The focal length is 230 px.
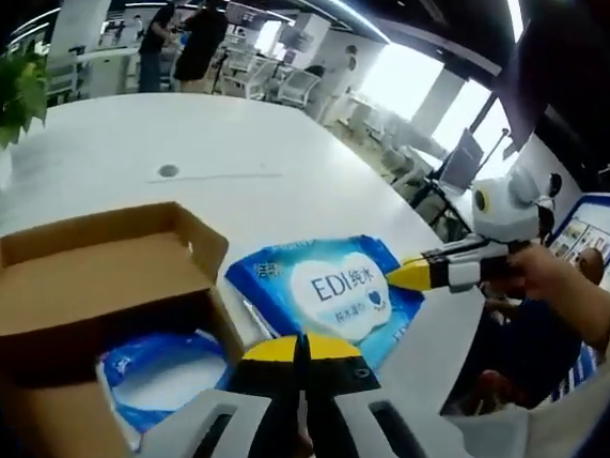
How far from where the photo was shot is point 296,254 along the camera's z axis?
163 mm

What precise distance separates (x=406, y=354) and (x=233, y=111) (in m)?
0.838

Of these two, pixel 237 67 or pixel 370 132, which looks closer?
pixel 237 67

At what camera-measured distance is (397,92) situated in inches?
155.66

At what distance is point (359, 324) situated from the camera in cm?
15.4

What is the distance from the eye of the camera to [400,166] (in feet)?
7.534

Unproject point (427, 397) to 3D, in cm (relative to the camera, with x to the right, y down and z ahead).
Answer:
(19.3, 25.9, 23.8)

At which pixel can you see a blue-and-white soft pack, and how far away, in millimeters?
[161,370], 155 millimeters

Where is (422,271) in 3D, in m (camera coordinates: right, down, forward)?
(0.110, 0.039, 0.189)

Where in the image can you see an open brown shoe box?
(81, 237)

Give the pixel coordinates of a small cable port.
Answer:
(170, 171)

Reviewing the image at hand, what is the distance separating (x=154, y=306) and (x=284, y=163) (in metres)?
0.475

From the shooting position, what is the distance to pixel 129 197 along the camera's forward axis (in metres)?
0.279

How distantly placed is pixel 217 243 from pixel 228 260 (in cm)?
12.1

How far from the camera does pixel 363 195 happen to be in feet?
1.986

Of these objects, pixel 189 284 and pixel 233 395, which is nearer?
pixel 233 395

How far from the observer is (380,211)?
581 mm

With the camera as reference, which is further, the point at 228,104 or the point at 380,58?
the point at 380,58

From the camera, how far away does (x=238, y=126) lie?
60.7 cm

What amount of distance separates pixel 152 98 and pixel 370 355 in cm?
91.0
